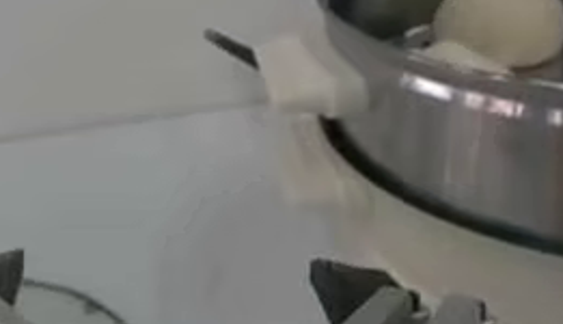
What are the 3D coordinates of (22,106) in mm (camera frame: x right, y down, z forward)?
(-266, -55, 699)

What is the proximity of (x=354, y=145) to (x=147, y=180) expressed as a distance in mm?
324

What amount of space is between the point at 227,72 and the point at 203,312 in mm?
300

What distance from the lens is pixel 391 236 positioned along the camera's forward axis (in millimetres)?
352

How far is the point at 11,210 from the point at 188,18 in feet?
0.826

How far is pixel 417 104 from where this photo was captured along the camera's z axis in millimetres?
302

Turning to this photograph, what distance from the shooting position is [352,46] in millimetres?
325

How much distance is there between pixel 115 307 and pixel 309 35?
0.836 ft

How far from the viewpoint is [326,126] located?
0.375 metres

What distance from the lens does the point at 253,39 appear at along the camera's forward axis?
0.716 m

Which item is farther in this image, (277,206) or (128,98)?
(128,98)

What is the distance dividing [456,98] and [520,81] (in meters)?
0.024

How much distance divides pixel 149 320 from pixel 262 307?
7.7 centimetres

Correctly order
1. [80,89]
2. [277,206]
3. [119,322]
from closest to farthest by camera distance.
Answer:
[119,322], [277,206], [80,89]

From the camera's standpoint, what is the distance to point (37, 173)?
0.650m

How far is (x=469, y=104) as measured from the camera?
28.5cm

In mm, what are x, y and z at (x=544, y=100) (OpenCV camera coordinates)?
(89, -22, 270)

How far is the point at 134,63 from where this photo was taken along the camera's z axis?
70.2 centimetres

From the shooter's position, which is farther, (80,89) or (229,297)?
(80,89)

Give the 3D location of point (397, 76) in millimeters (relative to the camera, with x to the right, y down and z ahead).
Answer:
(46, -35, 304)

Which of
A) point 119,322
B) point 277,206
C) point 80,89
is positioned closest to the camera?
point 119,322

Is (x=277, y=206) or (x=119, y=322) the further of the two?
(x=277, y=206)

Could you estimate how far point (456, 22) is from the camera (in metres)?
0.451
